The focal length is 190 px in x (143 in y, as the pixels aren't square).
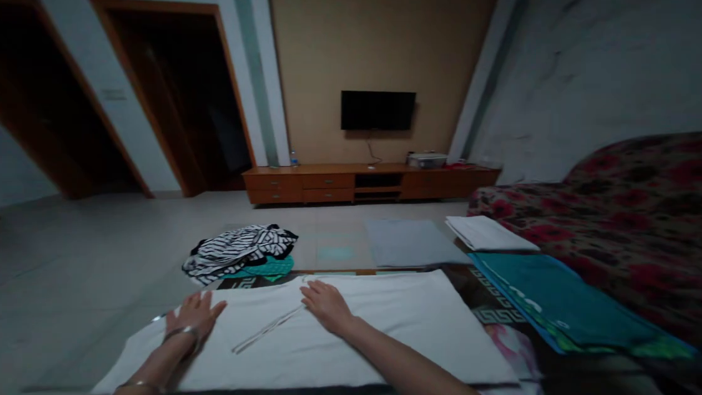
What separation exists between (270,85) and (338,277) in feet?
7.08

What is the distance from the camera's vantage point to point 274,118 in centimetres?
191.4

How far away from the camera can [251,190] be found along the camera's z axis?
6.228ft

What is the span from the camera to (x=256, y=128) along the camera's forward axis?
75.75 inches

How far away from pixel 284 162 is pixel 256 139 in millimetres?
382

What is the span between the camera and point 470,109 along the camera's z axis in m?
2.14

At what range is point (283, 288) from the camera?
0.48 m

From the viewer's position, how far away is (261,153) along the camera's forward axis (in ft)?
6.79

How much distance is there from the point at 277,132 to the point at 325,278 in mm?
1986

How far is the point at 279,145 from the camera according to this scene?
205.2 cm

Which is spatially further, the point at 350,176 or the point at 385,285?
the point at 350,176

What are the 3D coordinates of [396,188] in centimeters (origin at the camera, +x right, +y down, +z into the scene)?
(46.2, -11.4, 201.1)

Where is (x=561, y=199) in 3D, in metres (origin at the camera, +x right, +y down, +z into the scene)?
(1.218, 0.019, 1.172)

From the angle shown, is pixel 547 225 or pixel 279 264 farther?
pixel 547 225

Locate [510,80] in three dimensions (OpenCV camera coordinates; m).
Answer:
(1.373, -1.344, 1.805)

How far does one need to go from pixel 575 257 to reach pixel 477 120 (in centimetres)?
198.2

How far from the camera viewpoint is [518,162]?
6.111ft

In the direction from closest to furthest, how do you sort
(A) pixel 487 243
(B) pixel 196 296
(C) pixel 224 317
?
1. (C) pixel 224 317
2. (B) pixel 196 296
3. (A) pixel 487 243

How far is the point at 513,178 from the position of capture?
1902 millimetres

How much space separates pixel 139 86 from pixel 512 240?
289.6 cm

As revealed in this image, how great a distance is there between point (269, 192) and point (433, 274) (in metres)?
1.75

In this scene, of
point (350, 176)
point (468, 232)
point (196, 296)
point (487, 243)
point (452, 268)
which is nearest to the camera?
point (196, 296)

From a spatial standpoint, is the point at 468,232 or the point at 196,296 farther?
the point at 468,232
